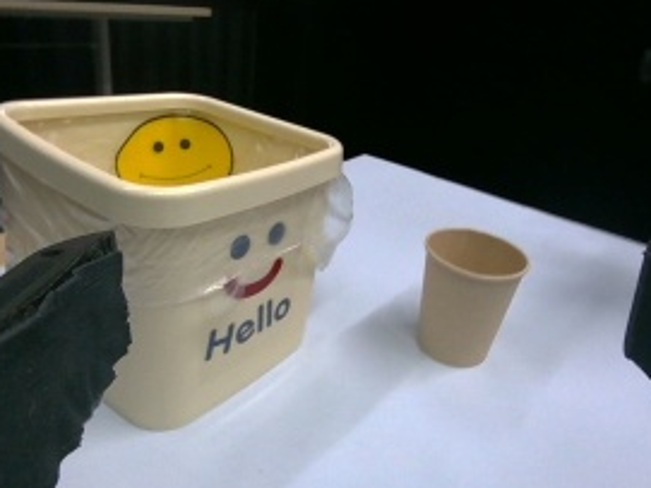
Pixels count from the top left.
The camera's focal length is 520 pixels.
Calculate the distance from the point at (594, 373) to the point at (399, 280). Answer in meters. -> 0.174m.
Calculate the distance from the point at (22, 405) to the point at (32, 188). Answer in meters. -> 0.246m.
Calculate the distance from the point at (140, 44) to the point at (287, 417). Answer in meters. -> 2.406m.
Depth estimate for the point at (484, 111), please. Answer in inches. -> 39.9in.
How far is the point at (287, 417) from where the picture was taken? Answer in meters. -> 0.315m.
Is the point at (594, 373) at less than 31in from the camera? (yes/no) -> Yes.
